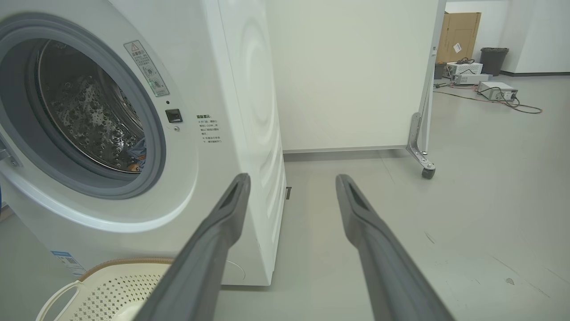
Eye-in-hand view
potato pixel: no potato in this image
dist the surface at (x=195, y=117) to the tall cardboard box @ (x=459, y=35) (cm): 302.1
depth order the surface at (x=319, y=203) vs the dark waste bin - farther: dark waste bin
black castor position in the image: (x=427, y=171)
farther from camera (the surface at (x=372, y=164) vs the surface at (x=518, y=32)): surface at (x=518, y=32)
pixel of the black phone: not in the image
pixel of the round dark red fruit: no round dark red fruit in this image
